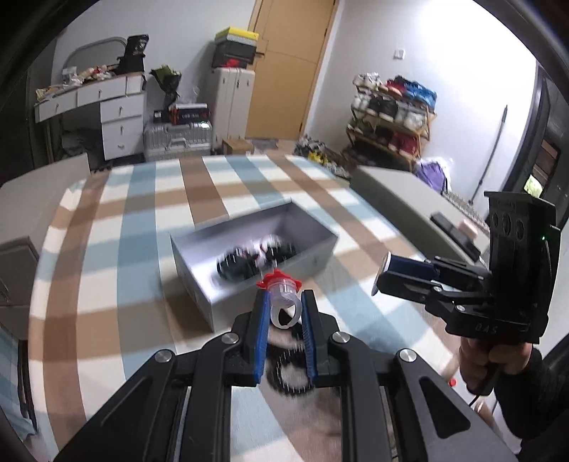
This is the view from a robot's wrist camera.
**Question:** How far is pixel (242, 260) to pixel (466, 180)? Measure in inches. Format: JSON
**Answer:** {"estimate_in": 62.5}

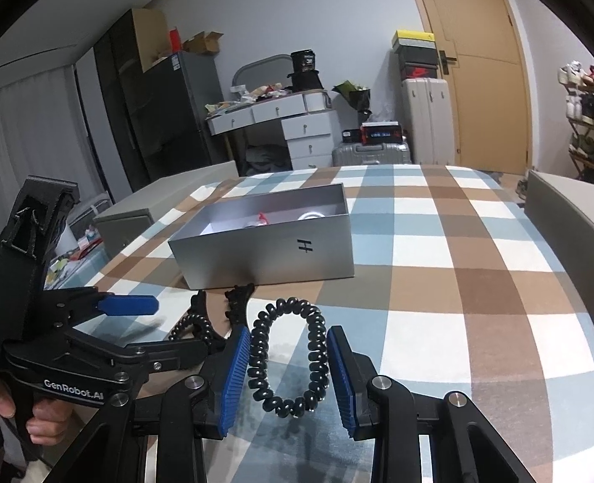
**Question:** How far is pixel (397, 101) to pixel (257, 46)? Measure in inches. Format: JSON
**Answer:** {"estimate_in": 50.9}

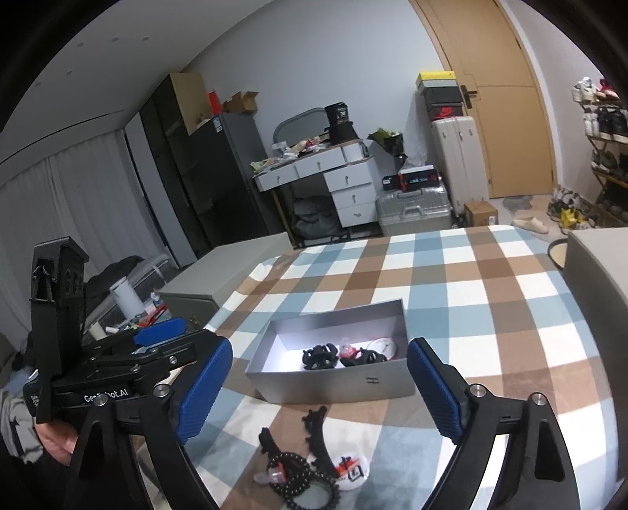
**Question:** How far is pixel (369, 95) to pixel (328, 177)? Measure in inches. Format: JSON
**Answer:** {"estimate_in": 34.4}

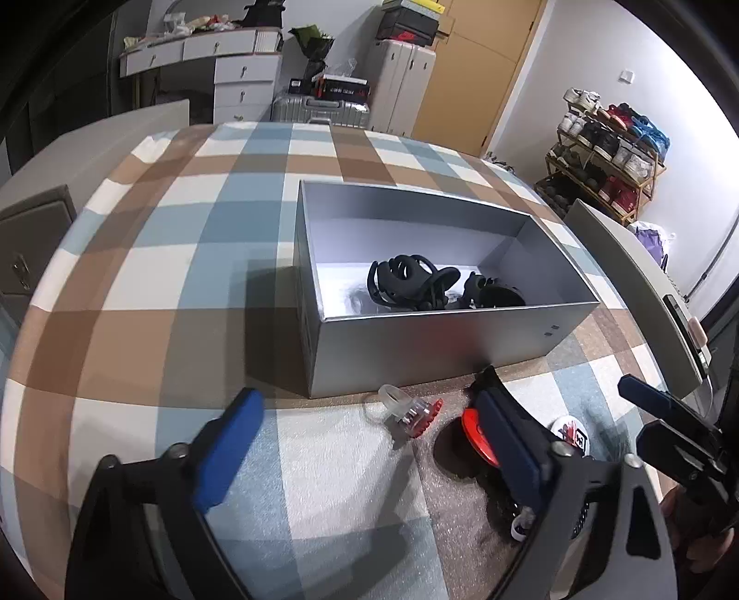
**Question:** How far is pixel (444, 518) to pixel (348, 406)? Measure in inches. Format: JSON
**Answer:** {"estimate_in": 3.0}

